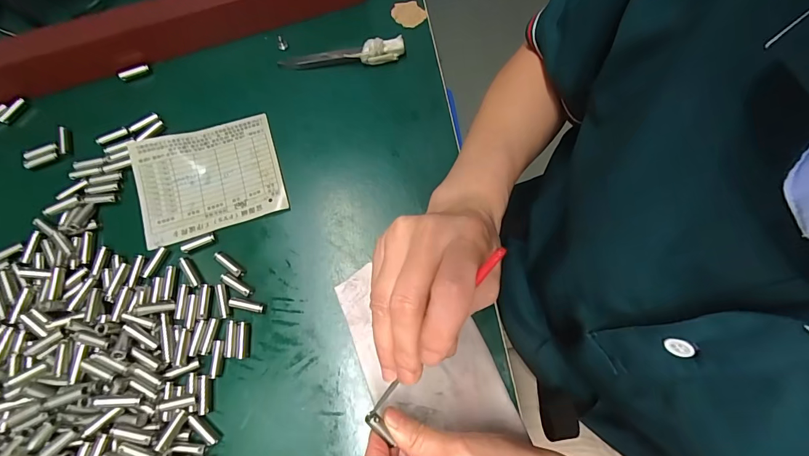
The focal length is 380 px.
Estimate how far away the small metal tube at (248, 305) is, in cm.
27.5
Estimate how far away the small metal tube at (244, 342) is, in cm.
26.8
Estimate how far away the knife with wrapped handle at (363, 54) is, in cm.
33.0
